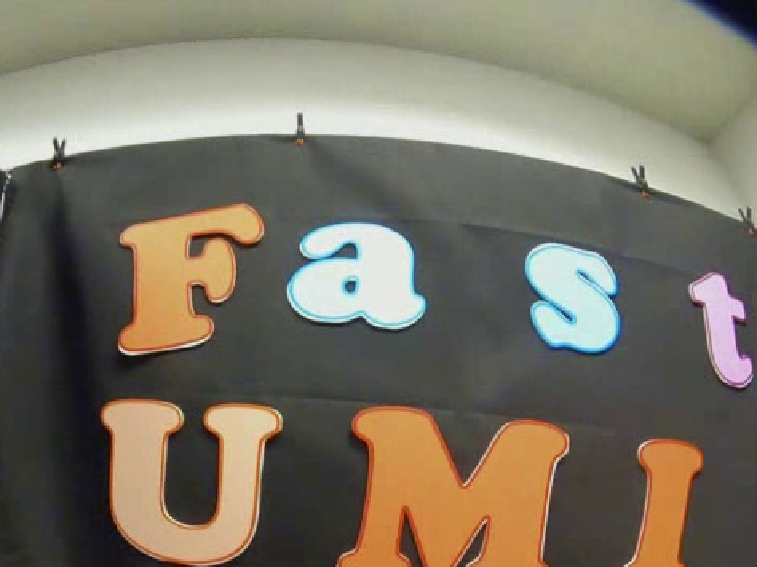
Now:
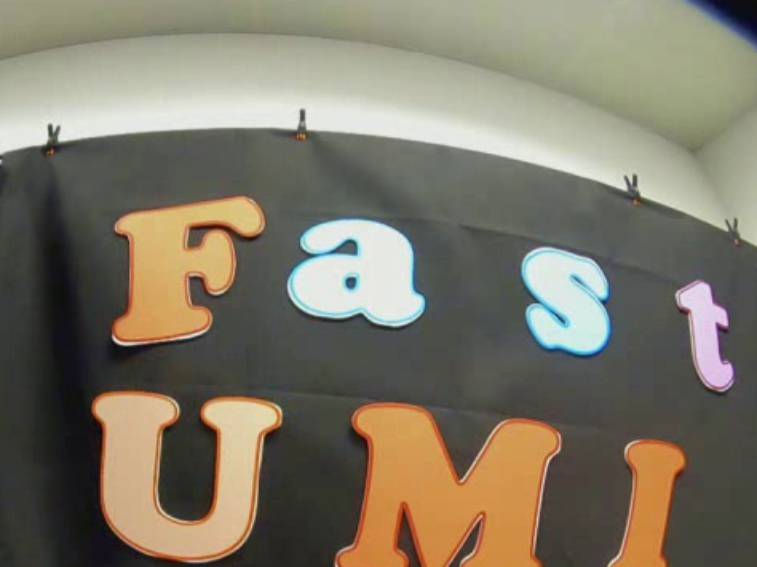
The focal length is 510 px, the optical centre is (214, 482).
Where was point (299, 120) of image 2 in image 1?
[297, 125]
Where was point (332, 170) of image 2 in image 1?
[332, 173]
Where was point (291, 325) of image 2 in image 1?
[292, 330]
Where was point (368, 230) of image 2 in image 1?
[367, 233]
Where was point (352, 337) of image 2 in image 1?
[353, 341]
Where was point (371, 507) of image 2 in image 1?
[373, 511]
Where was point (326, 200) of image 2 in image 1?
[325, 204]
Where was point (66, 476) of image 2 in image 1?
[77, 482]
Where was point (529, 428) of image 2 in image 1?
[535, 430]
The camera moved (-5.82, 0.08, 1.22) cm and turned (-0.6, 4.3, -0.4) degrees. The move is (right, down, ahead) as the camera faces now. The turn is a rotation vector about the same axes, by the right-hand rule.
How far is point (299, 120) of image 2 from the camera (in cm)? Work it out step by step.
Match in image 1: (297, 125)
Lens distortion: too large to triangulate
Estimated depth: about 84.4 cm
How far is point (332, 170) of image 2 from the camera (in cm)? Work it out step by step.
Match in image 1: (332, 173)
Lens distortion: too large to triangulate
Estimated depth: about 80.2 cm
